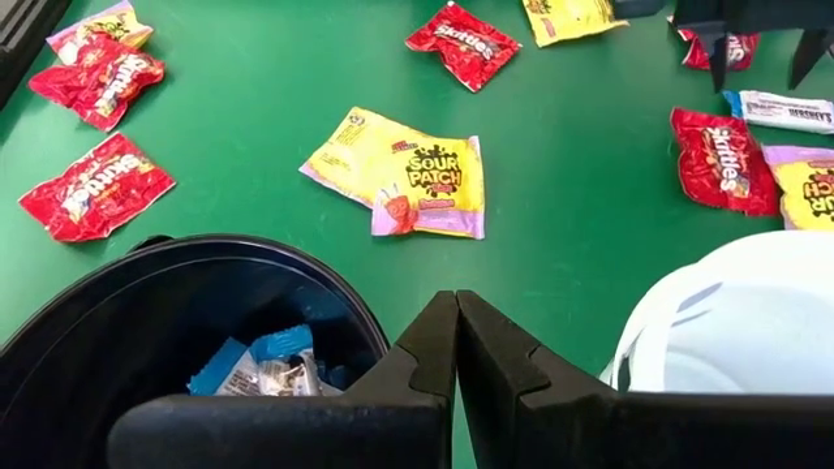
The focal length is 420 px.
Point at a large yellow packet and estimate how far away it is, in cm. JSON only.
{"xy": [566, 20], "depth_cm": 38.9}
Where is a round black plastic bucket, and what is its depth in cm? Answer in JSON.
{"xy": [111, 349], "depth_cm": 17.9}
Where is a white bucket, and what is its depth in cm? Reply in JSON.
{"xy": [727, 332], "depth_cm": 22.8}
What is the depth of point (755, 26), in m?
0.221
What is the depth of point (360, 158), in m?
0.312
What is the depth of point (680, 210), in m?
0.304
